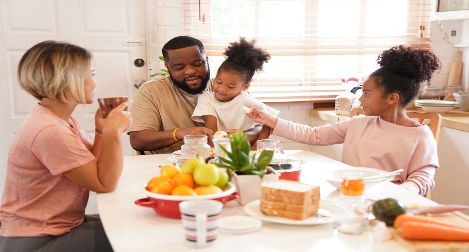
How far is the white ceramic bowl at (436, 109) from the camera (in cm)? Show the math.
Opposite edges: (420, 107), (452, 109)
Real size ≈ 23.7 cm
Size in the image = √((452 - 420)² + (109 - 107)²) = 32 px
Focal length ≈ 440 px
Depth = focal length · real size / size in the image = 440 · 23.7 / 32 = 325.9 cm
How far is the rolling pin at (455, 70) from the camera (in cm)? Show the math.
Opposite edges: (458, 50), (453, 85)
Real size ≈ 31.3 cm
Size in the image = √((458 - 453)² + (85 - 50)²) = 35 px
Depth = focal length · real size / size in the image = 440 · 31.3 / 35 = 393.5 cm
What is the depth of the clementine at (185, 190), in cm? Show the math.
Opposite edges: (171, 193), (197, 193)
Real size ≈ 7.2 cm
Size in the image = 197 - 171 = 26 px
Depth = focal length · real size / size in the image = 440 · 7.2 / 26 = 121.8 cm
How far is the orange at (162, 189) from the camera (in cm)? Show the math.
Opposite edges: (153, 187), (172, 190)
Real size ≈ 5.7 cm
Size in the image = √((172 - 153)² + (190 - 187)²) = 19 px
Depth = focal length · real size / size in the image = 440 · 5.7 / 19 = 132.0 cm
